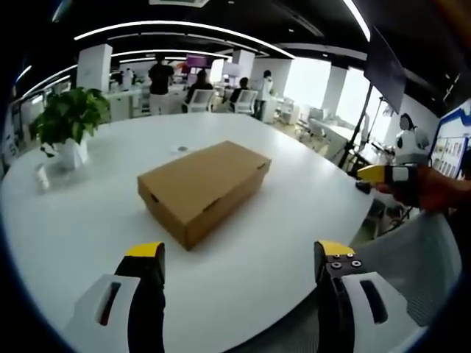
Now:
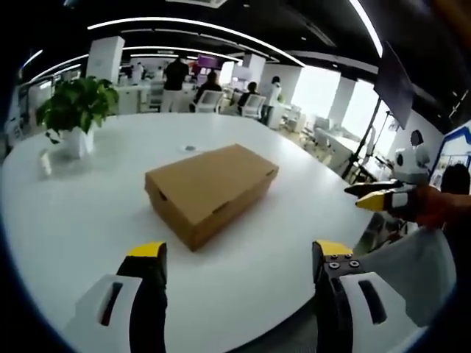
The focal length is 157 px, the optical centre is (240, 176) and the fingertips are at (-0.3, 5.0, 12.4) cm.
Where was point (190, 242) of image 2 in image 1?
[185, 241]
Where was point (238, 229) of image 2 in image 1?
[231, 226]
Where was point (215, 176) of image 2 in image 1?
[205, 174]
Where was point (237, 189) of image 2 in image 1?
[227, 185]
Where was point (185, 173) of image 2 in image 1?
[176, 174]
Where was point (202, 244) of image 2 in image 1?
[196, 243]
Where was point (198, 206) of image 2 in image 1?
[188, 205]
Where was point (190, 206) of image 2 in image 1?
[181, 206]
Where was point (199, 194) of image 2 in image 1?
[190, 193]
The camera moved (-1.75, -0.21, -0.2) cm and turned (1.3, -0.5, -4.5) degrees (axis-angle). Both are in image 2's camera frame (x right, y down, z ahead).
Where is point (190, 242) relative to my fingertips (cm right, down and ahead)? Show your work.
Same point in image 1: (185, 241)
Lens distortion: too large to triangulate
Depth ≈ 23.6 cm
Right of the camera ≈ -8.5 cm
Down from the camera ≈ 11.1 cm
Offset = (right, down, depth) - fingertips = (-8.5, 11.1, 23.6) - (-0.3, 5.0, 12.4) = (-8.2, 6.1, 11.2) cm
Between the fingers? no
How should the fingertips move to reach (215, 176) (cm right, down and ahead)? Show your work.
Same point in image 1: (205, 174)
Lens distortion: small
Without the rotation = (205, 174) rotated by (-1.3, 0.5, 4.5) degrees = (207, 175)
Shift in x = 207 - 215 = -8 px, too small to triangulate
Depth ≈ 31.5 cm
Right of the camera ≈ -5.2 cm
Down from the camera ≈ 0.1 cm
Offset = (right, down, depth) - fingertips = (-5.2, 0.1, 31.5) - (-0.3, 5.0, 12.4) = (-4.9, -4.9, 19.1) cm
Between the fingers? no
